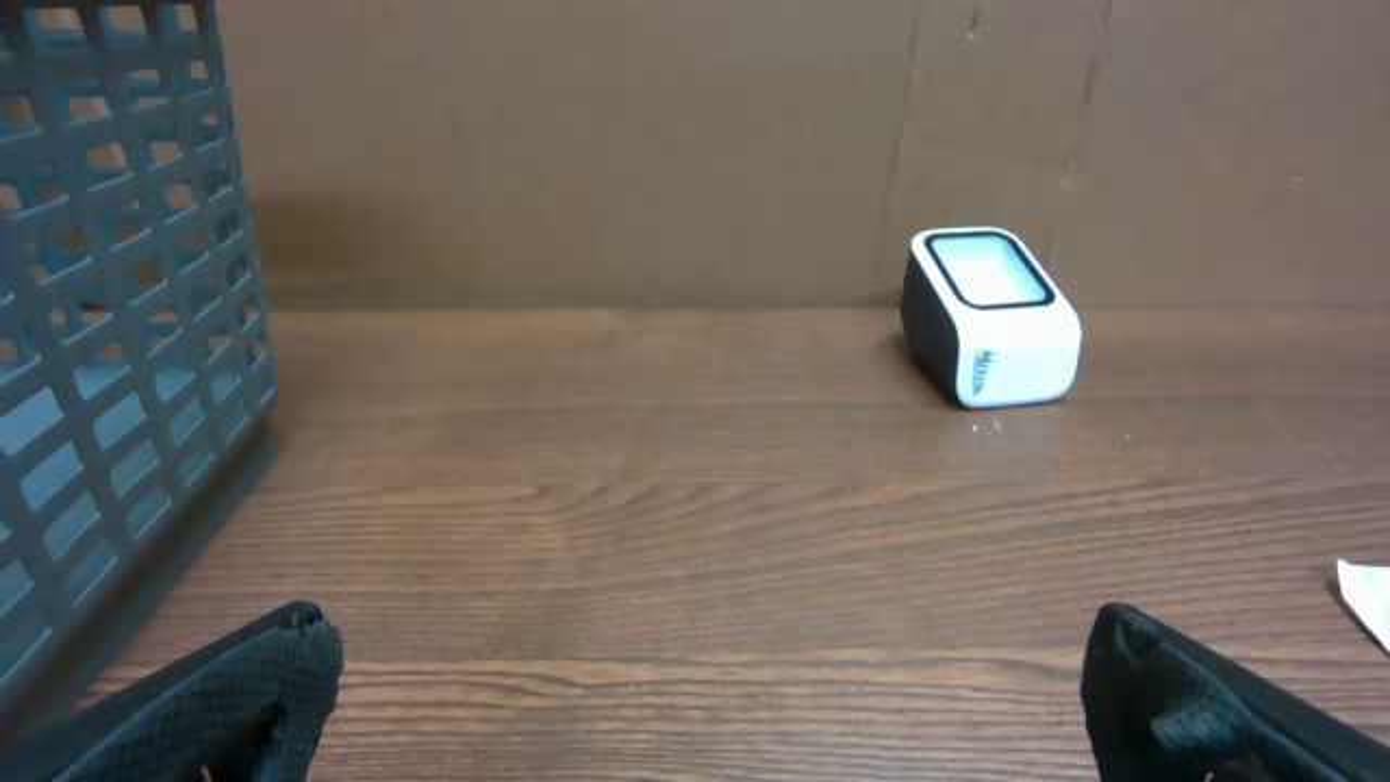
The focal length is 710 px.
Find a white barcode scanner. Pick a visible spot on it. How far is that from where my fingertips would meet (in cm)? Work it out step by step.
Where the fingertips would meet: at (691, 642), depth ≈ 9.5 cm
White barcode scanner: at (991, 324), depth ≈ 45.7 cm
Ahead = object depth − fingertip depth = 45.7 − 9.5 = 36.2 cm
Right of the fingertips ≈ 19.1 cm
Down from the fingertips ≈ -7.8 cm
Distance = √(ahead² + right² + down²) = √(36.2² + 19.1² + (-7.8)²) = 41.7 cm
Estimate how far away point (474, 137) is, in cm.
57.4
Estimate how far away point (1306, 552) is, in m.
0.35
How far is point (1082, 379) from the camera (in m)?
0.51
